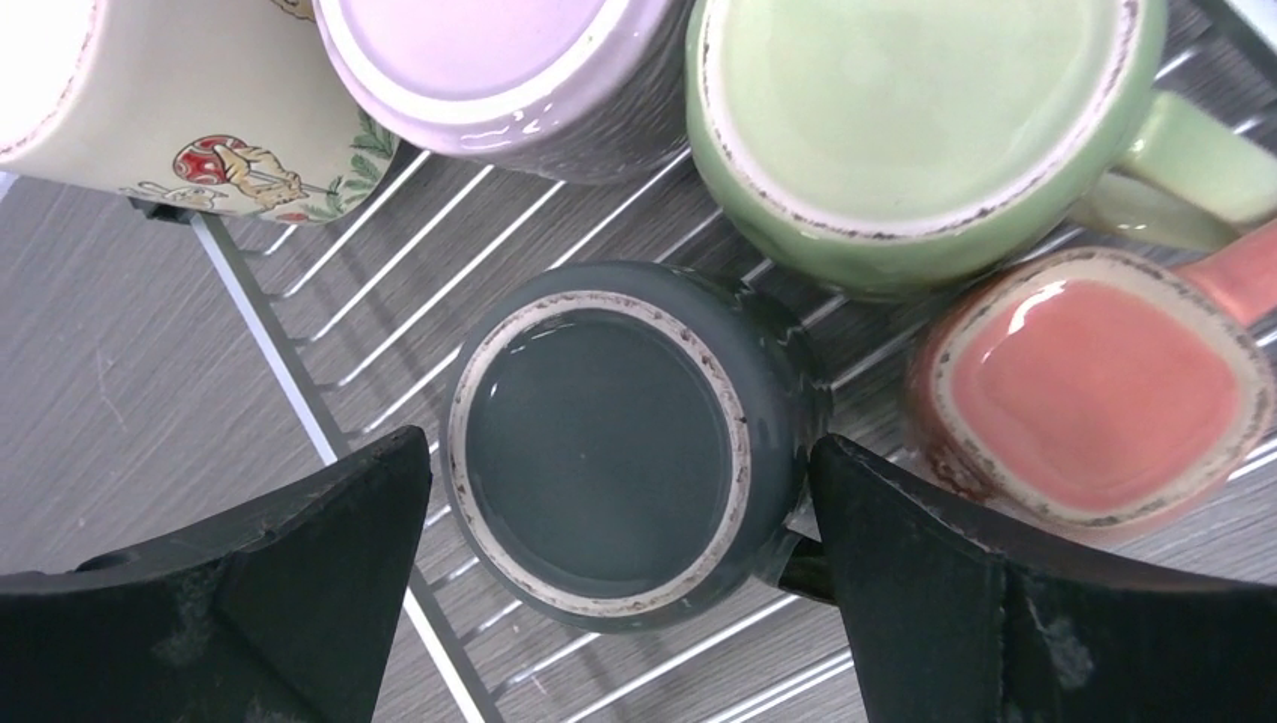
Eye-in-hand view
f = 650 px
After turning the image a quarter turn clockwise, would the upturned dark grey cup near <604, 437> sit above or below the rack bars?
below
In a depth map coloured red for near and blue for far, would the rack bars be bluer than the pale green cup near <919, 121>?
yes
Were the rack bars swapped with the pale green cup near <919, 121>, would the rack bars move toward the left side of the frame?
no
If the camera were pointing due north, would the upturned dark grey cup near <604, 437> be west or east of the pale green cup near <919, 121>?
west
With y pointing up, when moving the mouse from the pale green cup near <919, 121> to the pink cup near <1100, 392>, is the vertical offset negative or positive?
negative
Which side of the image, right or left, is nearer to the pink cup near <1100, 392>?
right
